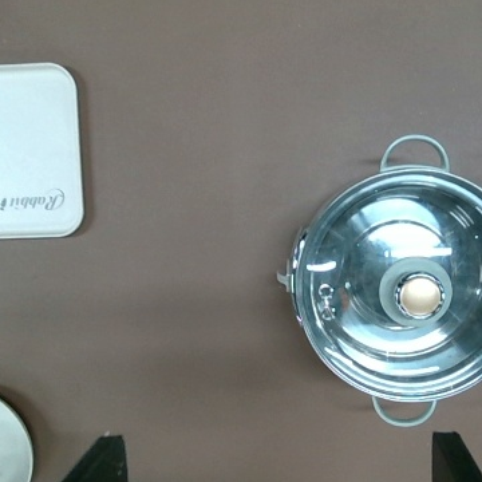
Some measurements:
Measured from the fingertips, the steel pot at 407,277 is 333mm away.
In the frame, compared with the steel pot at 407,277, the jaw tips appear lower.
